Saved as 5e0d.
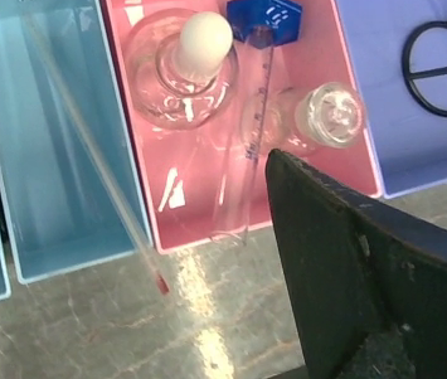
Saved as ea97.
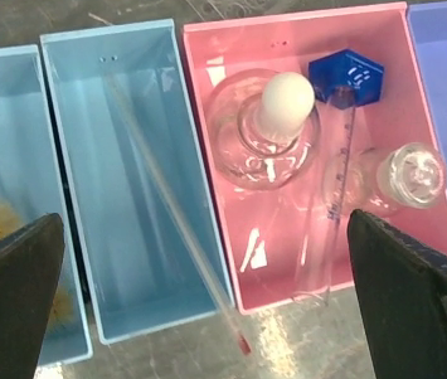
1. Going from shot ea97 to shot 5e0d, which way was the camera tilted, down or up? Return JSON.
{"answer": "down"}
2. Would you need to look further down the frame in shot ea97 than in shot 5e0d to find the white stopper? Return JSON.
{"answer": "yes"}
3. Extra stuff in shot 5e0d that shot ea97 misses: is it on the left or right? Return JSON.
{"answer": "right"}
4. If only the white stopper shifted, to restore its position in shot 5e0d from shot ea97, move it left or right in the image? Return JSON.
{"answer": "left"}
